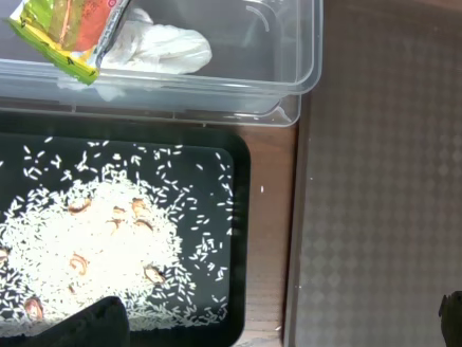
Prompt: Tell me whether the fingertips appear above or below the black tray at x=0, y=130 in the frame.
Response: Below

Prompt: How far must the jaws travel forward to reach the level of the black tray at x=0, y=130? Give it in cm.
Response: 20.5 centimeters

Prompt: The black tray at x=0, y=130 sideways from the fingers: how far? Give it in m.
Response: Left 0.234 meters

